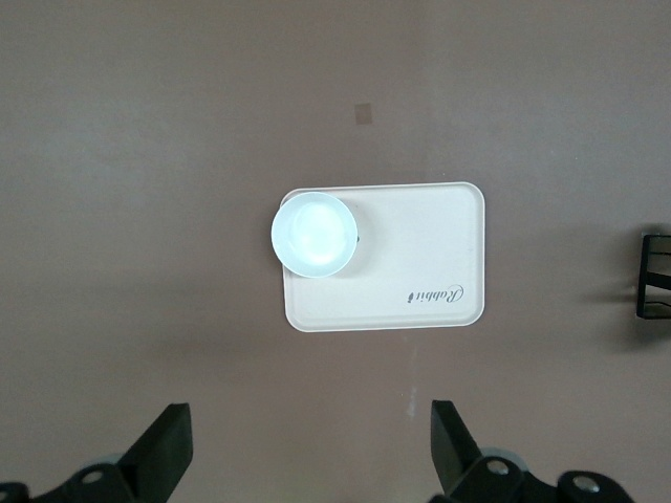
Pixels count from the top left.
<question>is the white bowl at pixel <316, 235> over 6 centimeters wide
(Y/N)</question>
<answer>Y.</answer>
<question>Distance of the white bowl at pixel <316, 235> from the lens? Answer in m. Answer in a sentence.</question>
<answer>The estimated depth of the white bowl at pixel <316, 235> from the camera is 0.596 meters.</answer>
